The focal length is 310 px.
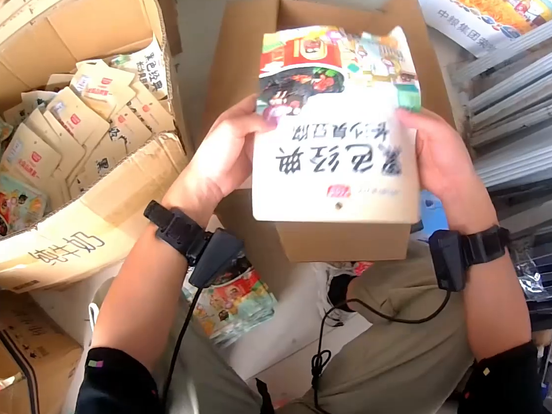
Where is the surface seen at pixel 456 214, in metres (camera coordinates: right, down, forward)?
(0.200, 0.008, 0.296)

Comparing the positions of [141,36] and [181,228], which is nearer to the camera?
[181,228]

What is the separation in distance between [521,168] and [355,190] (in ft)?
2.580

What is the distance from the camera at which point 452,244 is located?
0.280m

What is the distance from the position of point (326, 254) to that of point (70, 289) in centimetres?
71.2

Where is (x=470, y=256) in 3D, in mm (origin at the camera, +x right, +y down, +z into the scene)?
(216, 55, 286)

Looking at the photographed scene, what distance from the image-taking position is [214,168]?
1.024 feet

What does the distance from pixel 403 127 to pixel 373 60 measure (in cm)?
9.1

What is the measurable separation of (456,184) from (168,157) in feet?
1.280

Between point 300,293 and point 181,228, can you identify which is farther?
point 300,293

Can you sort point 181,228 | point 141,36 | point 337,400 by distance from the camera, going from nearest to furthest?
point 181,228 → point 337,400 → point 141,36

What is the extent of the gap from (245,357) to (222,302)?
18.2 cm

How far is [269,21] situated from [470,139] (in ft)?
2.698

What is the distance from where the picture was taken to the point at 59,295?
0.696m

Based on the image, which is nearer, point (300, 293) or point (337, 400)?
point (337, 400)

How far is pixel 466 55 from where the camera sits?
1108mm

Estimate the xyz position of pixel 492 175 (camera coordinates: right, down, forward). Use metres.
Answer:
(0.687, -0.109, 0.791)

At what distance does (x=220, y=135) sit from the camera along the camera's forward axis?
30.2cm

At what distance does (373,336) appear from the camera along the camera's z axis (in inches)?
17.55

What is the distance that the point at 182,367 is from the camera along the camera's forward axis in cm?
34.2

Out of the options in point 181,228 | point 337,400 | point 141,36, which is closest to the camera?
point 181,228

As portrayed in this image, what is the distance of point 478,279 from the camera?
0.920 ft

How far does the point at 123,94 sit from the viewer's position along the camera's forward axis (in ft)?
2.063
